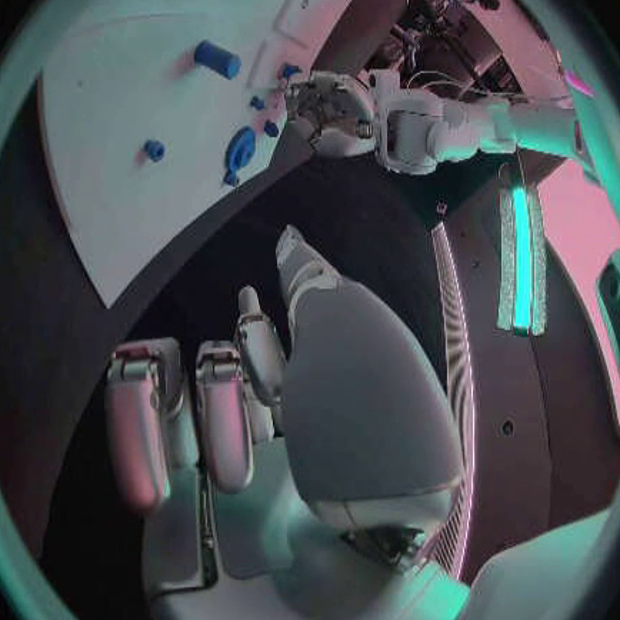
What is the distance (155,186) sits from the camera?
14.5 cm

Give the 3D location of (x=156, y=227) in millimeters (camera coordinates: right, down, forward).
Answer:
(-186, -84, 186)

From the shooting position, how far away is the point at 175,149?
0.14 meters

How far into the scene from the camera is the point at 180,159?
0.16 m

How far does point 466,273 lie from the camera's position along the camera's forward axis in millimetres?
1818

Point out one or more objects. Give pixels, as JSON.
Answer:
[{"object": "board", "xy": [109, 167]}]

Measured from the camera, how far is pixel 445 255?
225.8 centimetres

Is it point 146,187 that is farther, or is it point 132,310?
point 132,310

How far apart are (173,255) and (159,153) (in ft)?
0.68

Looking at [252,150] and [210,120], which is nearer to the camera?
[210,120]

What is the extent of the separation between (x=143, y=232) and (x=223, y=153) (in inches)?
5.64

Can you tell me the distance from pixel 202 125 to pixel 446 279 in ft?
8.51

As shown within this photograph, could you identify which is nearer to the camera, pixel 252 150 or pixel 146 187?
pixel 146 187

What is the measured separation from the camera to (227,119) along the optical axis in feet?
0.62

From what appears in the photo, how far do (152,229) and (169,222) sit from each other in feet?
0.10

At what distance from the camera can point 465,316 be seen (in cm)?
161.0

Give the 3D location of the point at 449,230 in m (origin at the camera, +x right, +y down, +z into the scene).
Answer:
(2.069, -0.968, 2.383)

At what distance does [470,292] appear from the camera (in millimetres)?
1668
